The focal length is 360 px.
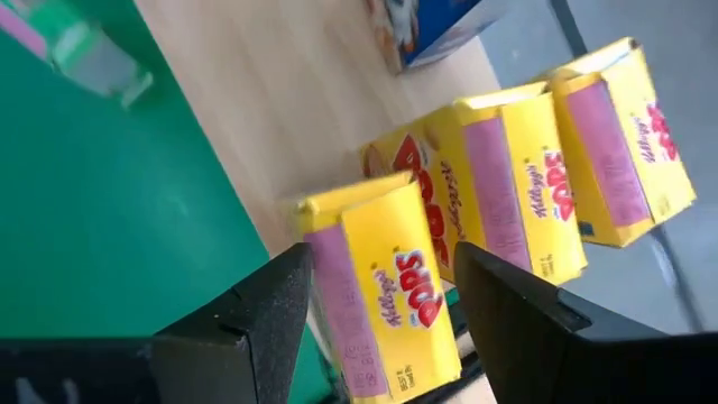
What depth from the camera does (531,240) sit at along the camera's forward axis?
123 mm

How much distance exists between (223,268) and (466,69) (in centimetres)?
28.2

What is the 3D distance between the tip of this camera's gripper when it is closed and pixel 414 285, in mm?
10

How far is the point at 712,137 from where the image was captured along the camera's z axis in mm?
1599

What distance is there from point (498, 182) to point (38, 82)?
1.307 ft

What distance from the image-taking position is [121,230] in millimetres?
339

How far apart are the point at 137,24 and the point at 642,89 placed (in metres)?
0.393

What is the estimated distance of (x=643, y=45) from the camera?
4.949 ft

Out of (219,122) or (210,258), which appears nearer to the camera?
(219,122)

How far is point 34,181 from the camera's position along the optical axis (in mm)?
322

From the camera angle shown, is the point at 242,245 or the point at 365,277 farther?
the point at 242,245

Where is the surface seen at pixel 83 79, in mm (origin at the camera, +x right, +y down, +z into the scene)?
(-186, -83, 246)

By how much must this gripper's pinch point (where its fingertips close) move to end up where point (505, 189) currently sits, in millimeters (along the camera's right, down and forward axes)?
(39, -22, 12)

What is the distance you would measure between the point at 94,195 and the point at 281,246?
224 millimetres

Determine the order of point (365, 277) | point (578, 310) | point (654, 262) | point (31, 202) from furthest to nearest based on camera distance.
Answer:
point (654, 262) → point (31, 202) → point (365, 277) → point (578, 310)

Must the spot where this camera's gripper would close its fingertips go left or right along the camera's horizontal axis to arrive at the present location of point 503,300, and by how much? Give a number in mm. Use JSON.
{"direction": "right", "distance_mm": 21}

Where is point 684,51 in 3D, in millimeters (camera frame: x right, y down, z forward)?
(1415, -642, 1554)

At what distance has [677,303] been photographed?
1583mm

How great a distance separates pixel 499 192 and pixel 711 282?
2.184m

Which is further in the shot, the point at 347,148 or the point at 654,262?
the point at 654,262

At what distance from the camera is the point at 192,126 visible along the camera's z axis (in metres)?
0.351

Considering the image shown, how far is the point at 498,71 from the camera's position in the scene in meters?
1.378

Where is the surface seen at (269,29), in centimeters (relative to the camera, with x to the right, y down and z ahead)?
(-5.3, -10.5, 22.5)

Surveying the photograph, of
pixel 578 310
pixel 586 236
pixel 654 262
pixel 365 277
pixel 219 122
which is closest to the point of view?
pixel 578 310

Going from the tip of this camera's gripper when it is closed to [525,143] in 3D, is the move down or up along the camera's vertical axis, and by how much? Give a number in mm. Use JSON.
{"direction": "up", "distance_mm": 38}

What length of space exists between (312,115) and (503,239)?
14.8cm

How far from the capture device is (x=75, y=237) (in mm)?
330
